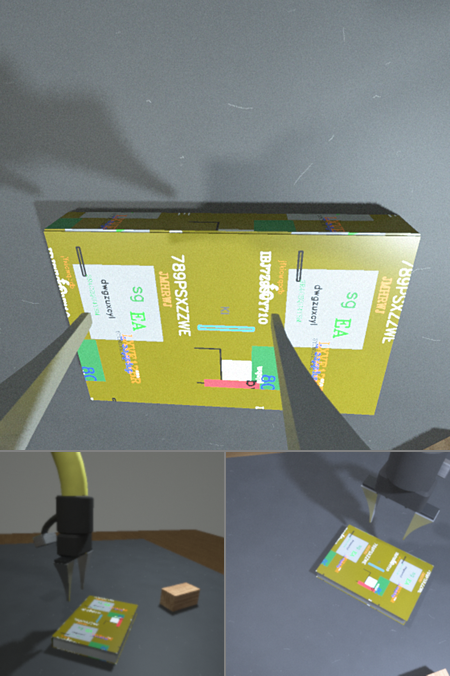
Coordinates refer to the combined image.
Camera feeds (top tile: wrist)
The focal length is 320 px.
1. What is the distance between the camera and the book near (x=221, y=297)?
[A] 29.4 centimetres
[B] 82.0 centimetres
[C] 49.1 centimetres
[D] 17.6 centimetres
[D]
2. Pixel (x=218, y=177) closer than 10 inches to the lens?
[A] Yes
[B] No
[A]
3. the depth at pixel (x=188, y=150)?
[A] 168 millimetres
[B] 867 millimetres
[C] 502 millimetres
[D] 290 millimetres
[A]
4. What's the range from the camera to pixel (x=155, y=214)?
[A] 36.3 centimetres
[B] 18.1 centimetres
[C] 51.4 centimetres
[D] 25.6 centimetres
[B]
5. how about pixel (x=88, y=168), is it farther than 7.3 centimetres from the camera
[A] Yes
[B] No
[A]
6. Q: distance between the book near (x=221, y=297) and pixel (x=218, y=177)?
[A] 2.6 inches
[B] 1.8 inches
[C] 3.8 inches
[A]
